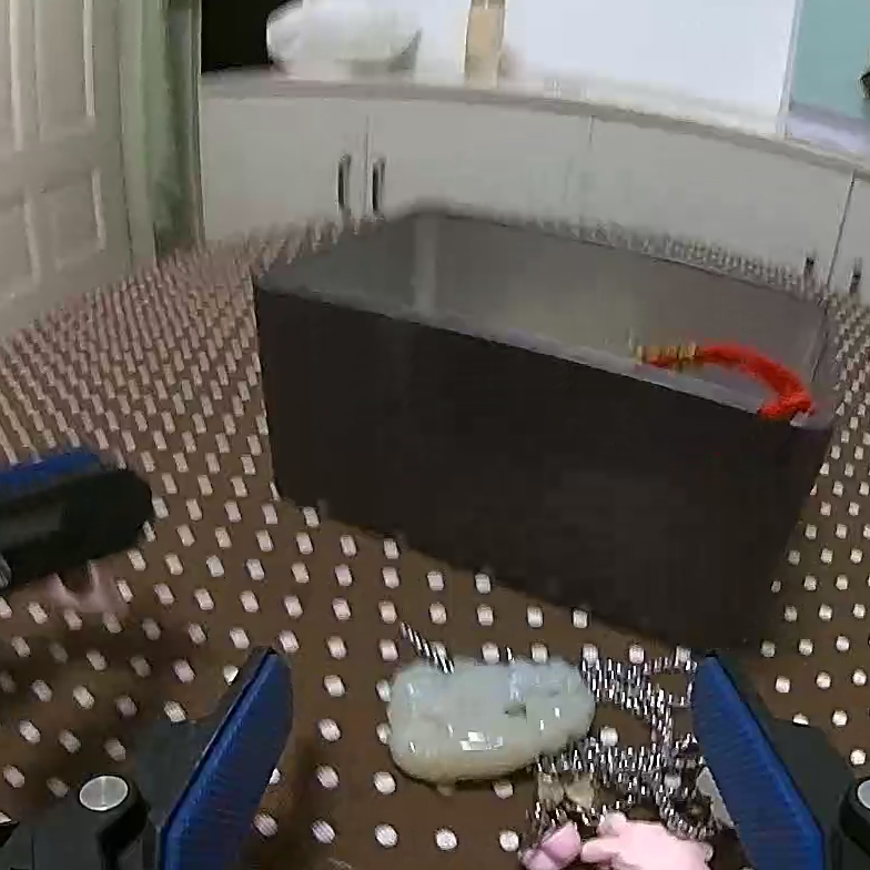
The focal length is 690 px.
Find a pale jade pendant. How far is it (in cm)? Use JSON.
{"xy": [484, 720], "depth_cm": 13.0}
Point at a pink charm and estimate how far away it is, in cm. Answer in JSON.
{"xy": [646, 849], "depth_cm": 11.3}
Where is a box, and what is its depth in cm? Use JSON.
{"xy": [547, 449], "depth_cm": 14.7}
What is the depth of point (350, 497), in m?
0.18
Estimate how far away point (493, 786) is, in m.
0.13
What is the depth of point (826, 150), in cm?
80.1
